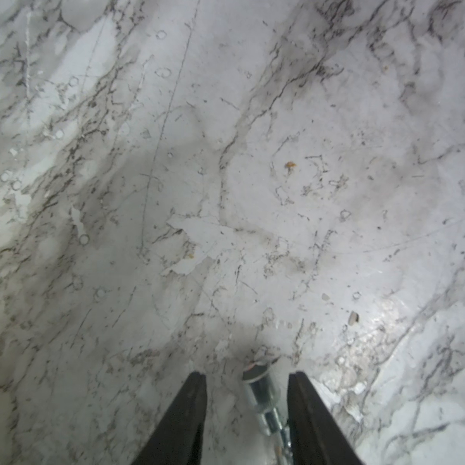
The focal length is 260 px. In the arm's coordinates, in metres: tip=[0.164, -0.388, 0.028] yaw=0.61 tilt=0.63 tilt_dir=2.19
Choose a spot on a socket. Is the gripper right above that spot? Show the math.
Socket: pixel (262, 392)
Going straight down, the gripper lands at: (242, 368)
Gap right in the picture: about 0.008 m
Gap up in the picture: about -0.007 m
Picture right, in the arm's axes = (cos(yaw), sin(yaw)) = (cos(0.61), sin(0.61)) = (0.820, 0.573)
Picture up, in the arm's axes = (-sin(yaw), cos(yaw)) = (-0.573, 0.820)
Move = gap right * picture right + gap up * picture up = 0.008 * (0.820, 0.573) + (-0.007) * (-0.573, 0.820) = (0.011, -0.001) m
Goal = tip + move = (0.164, -0.388) + (0.011, -0.001) = (0.175, -0.389) m
Length of the move = sqrt(0.011^2 + (-0.001)^2) = 0.011 m
Lined up (within 0.02 m)? 0.011 < 0.02, so yes
